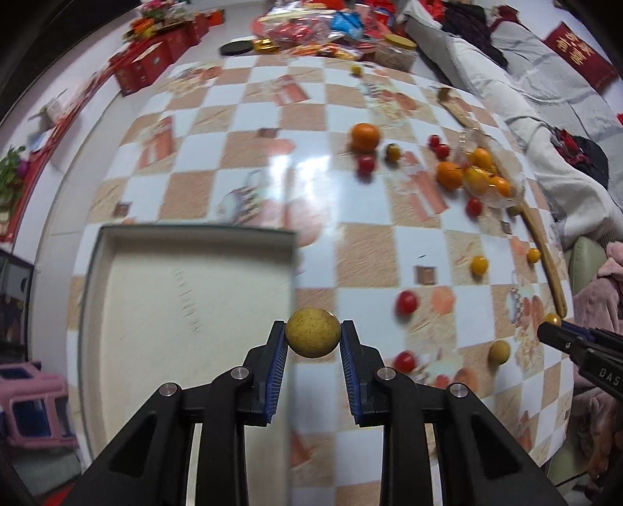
Suppose a radar at the camera lens pinged once. Would the echo off the red tomato at (405, 362) arrive before the echo off the yellow fruit at (312, 331)?
Options: yes | no
=> no
Someone says the red tomato at (405, 362) is nearer to the camera than the yellow fruit at (312, 331). Are they right?
Options: yes | no
=> no
